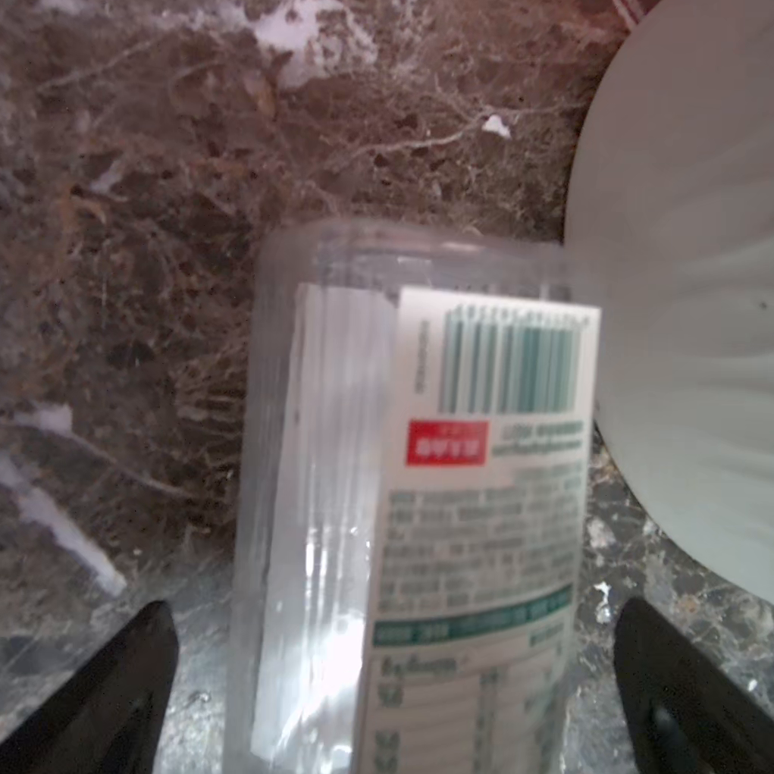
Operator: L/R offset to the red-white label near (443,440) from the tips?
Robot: 0.008 m right.
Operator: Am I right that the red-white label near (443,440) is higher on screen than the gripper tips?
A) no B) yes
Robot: B) yes
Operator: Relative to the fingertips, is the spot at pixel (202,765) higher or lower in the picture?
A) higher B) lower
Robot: B) lower
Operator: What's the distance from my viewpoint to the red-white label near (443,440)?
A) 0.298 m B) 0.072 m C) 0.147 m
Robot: B) 0.072 m
